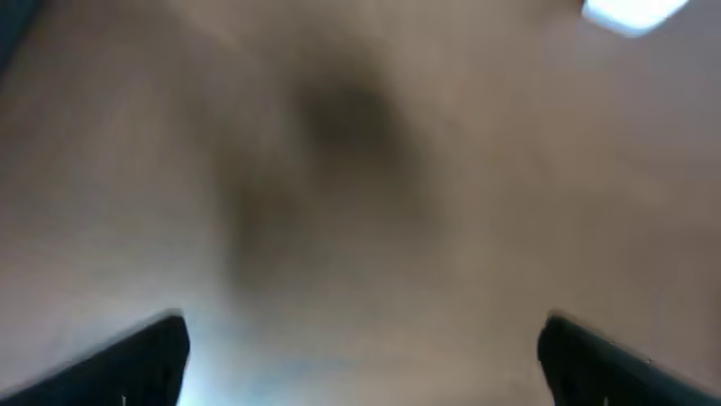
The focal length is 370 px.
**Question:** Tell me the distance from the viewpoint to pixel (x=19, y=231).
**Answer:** ~20.4cm.

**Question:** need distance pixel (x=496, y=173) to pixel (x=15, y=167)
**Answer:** ~32.3cm.

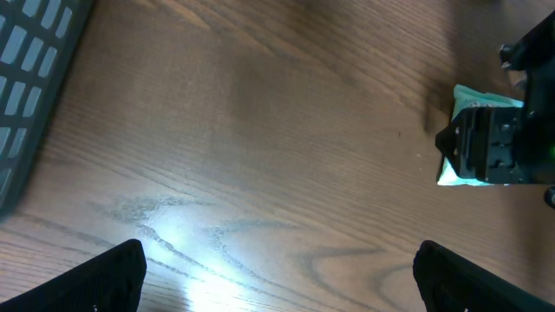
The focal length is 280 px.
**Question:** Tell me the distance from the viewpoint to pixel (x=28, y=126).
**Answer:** ~24.8cm.

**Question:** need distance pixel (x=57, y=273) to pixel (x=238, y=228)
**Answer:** ~19.0cm.

